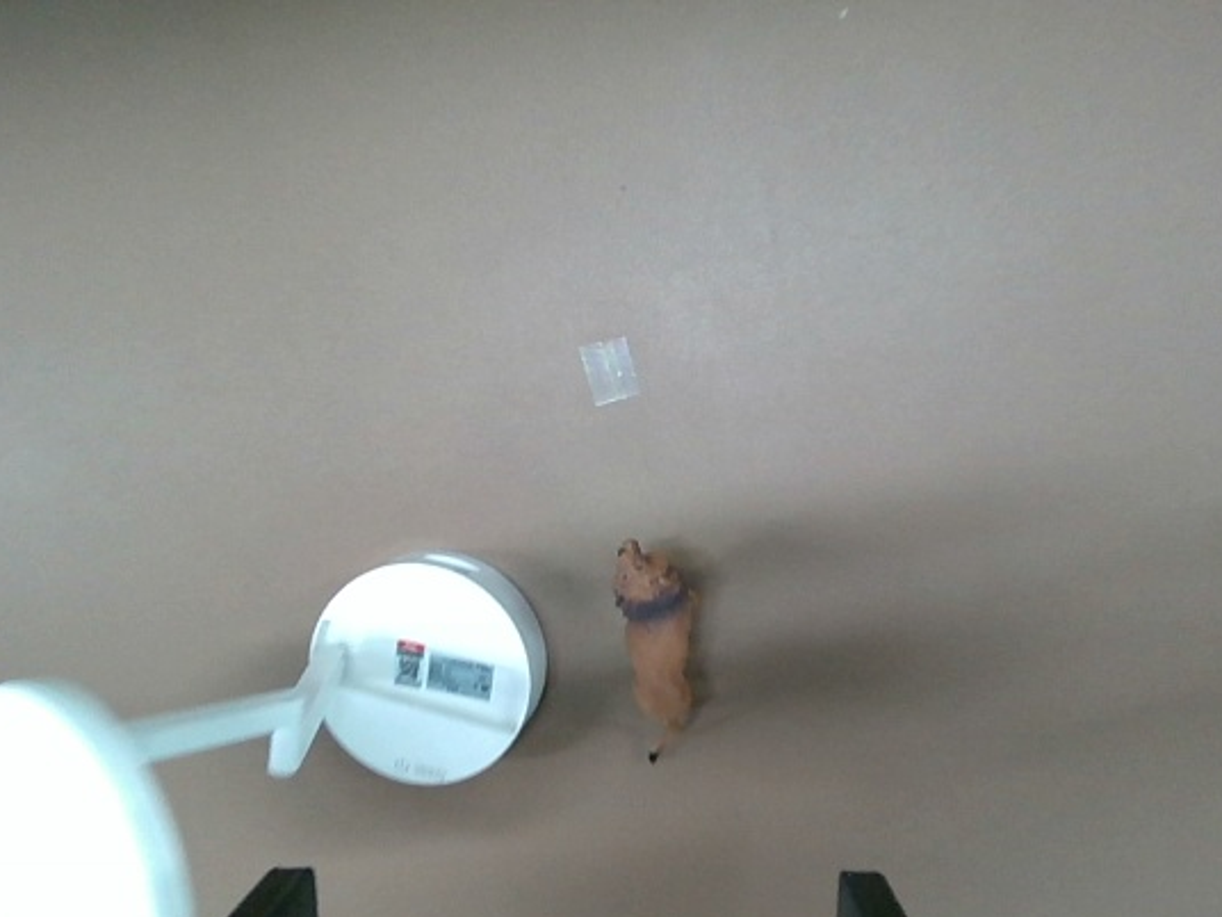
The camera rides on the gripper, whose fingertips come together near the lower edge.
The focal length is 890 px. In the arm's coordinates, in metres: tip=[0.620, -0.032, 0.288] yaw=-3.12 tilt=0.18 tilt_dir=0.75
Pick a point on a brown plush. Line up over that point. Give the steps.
Brown plush: at (653, 594)
Where the gripper would land: (684, 586)
Offset right in the picture ≈ -0.013 m
Offset up in the picture ≈ -0.001 m
Picture right, in the arm's axes = (cos(yaw), sin(yaw)) = (cos(-3.12), sin(-3.12)) = (-1.000, -0.022)
Picture up, in the arm's axes = (-sin(yaw), cos(yaw)) = (0.022, -1.000)
Move = offset right × picture right + offset up × picture up = -0.013 × (-1.000, -0.022) + (-0.001) × (0.022, -1.000) = (0.013, 0.001) m
Target = tip + move = (0.620, -0.032) + (0.013, 0.001) = (0.633, -0.031) m
Length of the move = √(0.013² + 0.001²) = 0.013 m
Lined up before moving (within 0.02 m)? 0.013 < 0.02, so yes
